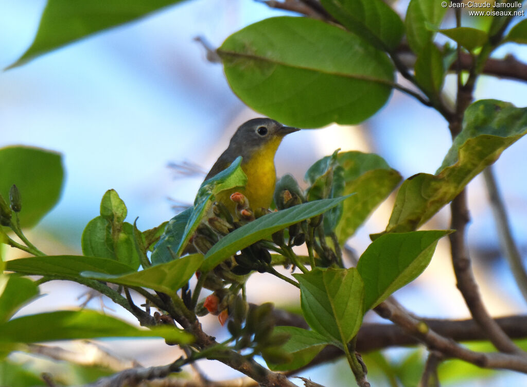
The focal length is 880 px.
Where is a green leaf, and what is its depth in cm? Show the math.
Position in the image: (305, 71)
Endpoints: (218, 52), (391, 89)
Apparent span = sqrt((391 - 218)^2 + (89 - 52)^2) = 177 px
True span: about 9.0 cm
Depth = focal length * true span / apparent span = 880 * 9.0 / 177 = 44.7 cm
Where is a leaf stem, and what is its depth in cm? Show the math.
Position in the image: (23, 238)
Endpoints: (12, 220), (37, 256)
Apparent span = sqrt((37 - 12)^2 + (256 - 220)^2) = 44 px
True span: about 1.8 cm
Depth = focal length * true span / apparent span = 880 * 1.8 / 44 = 36.0 cm
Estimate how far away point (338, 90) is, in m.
0.461
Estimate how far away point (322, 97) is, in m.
0.458
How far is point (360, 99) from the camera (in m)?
0.466
